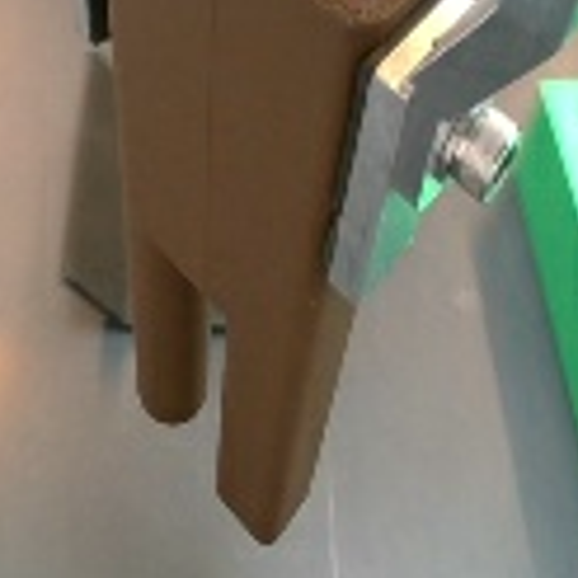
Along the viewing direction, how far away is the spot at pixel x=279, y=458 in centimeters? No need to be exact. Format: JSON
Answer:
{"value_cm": 19}
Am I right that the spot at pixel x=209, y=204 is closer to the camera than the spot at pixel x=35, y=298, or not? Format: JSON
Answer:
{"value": true}
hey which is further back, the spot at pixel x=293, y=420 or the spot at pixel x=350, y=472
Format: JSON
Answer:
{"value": "spot at pixel x=350, y=472"}
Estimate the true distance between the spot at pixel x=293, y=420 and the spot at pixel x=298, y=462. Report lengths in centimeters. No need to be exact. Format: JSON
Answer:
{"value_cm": 2}
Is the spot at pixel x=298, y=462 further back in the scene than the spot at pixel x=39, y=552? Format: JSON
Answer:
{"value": false}
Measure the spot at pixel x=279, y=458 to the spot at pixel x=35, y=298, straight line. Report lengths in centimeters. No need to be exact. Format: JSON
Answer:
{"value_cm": 23}
